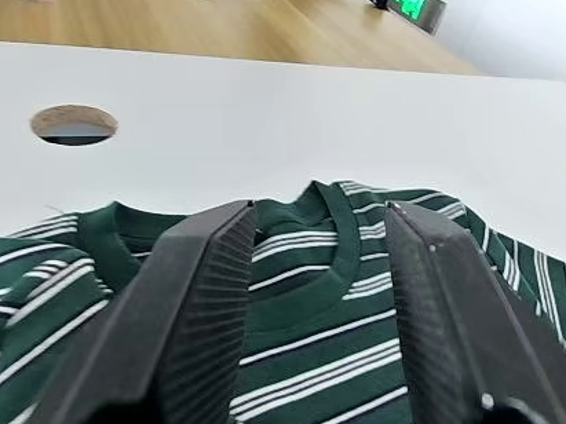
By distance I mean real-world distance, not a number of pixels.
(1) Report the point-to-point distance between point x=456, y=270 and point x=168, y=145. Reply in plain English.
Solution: Roughly 25.8cm in a straight line.
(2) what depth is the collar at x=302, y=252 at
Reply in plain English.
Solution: The camera is 23.3cm from the collar at x=302, y=252.
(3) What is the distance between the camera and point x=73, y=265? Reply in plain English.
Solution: That's 17.3cm.
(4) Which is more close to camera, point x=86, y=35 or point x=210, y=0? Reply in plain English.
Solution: Point x=86, y=35 is nearer the lens.
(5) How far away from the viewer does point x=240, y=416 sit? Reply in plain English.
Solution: Roughly 16.5cm.
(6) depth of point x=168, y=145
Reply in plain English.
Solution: I'd say 29.2cm.
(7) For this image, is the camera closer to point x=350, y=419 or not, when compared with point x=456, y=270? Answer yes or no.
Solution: No
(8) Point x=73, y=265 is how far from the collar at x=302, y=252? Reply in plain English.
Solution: They're about 10.9cm apart.
